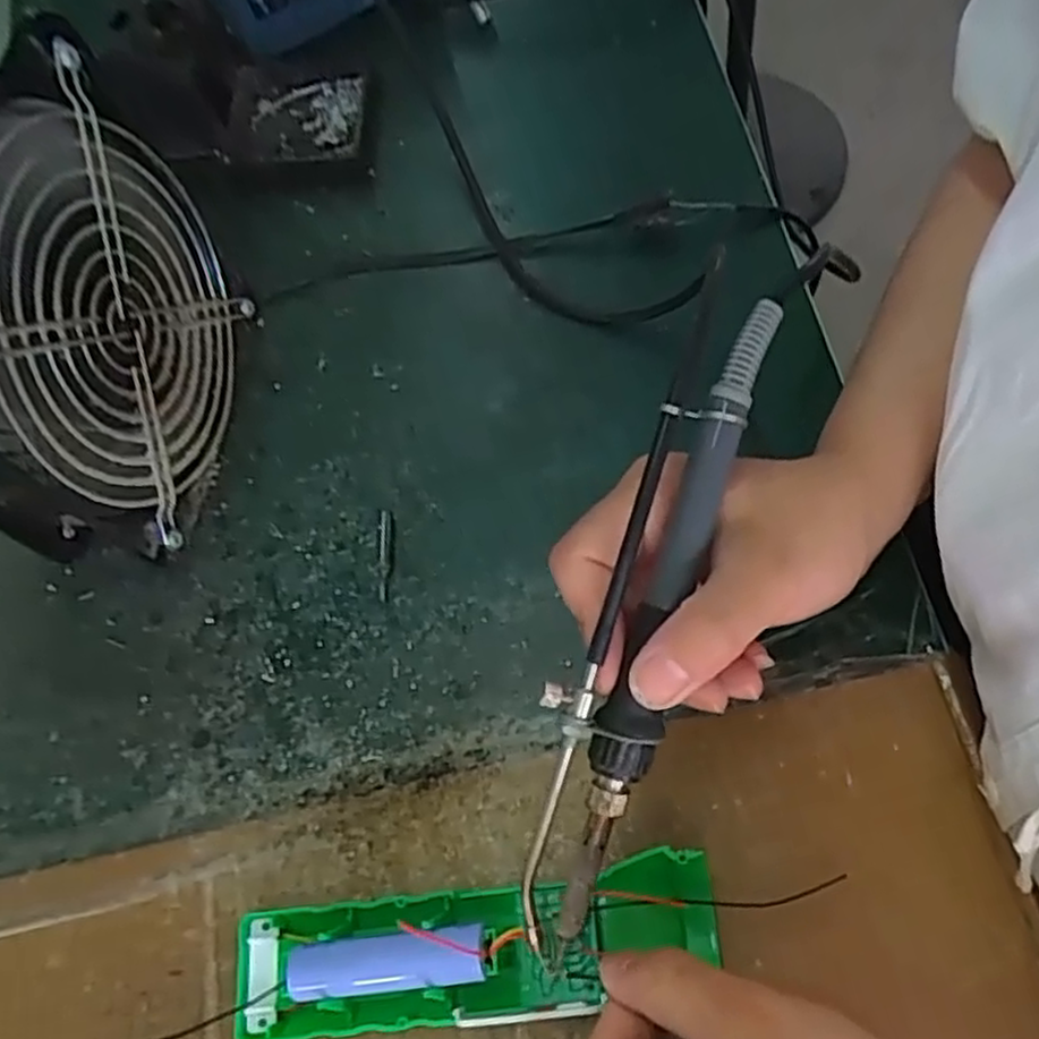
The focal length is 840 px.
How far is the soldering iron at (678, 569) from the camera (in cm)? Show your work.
Opposite edges: (762, 296), (564, 943)
Actual size across the line of sight ≈ 19.9 cm
Apparent size = √((762 - 564)² + (943 - 296)²) = 677 px
Depth = focal length × actual size / apparent size = 840 × 19.9 / 677 = 24.7 cm
